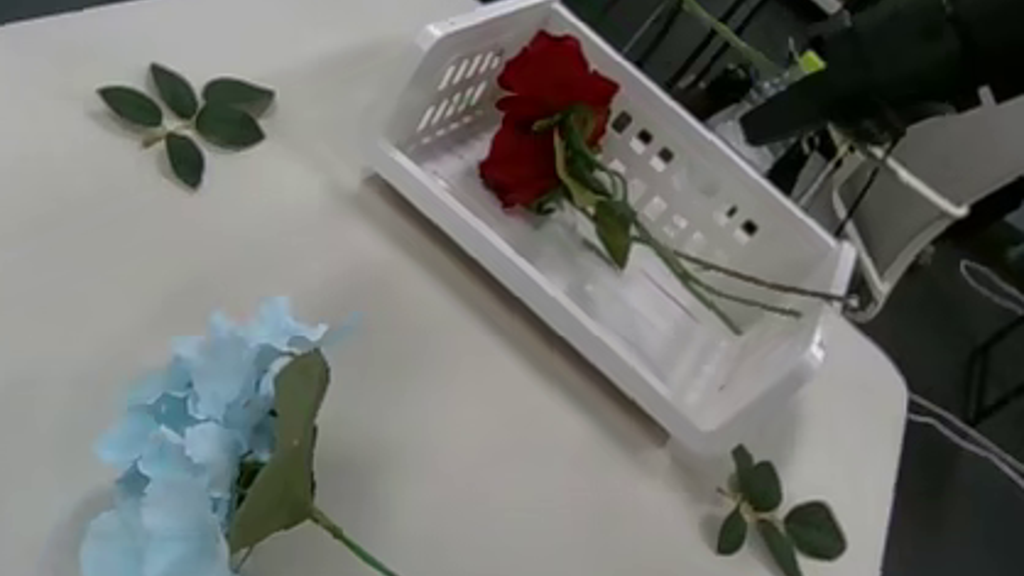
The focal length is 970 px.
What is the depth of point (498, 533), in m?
0.572
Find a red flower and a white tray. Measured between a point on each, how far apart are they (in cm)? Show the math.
Red flower: pixel (545, 77), depth ≈ 75.8 cm
White tray: pixel (645, 332), depth ≈ 78.4 cm
Difference across the image ≈ 21.8 cm
Depth difference = 78.4 − 75.8 = 2.6 cm
Distance = √(difference across the image² + depth difference²) = √(21.8² + 2.6²) = 22.0 cm
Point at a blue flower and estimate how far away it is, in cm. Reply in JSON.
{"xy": [167, 572], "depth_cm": 37.3}
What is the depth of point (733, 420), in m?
0.670
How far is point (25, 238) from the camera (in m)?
0.535
